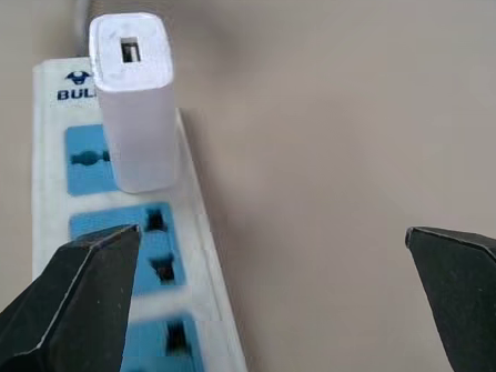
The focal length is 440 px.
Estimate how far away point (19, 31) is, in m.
0.26
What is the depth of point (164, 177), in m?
0.17
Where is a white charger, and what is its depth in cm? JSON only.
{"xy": [135, 99], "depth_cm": 14.0}
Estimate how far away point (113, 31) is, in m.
0.15
